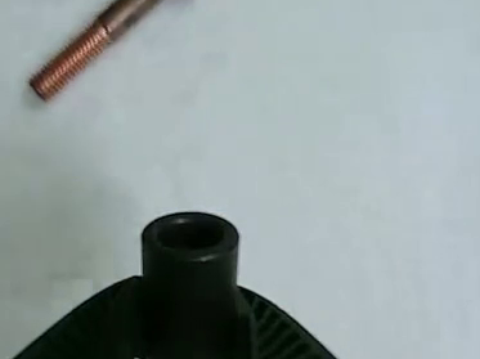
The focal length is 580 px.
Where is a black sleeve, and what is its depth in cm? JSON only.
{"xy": [192, 296], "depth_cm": 11.6}
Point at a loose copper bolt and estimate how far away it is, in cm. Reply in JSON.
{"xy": [121, 13], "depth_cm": 18.9}
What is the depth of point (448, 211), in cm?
20.0
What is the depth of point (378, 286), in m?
0.19
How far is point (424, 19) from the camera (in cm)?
20.9
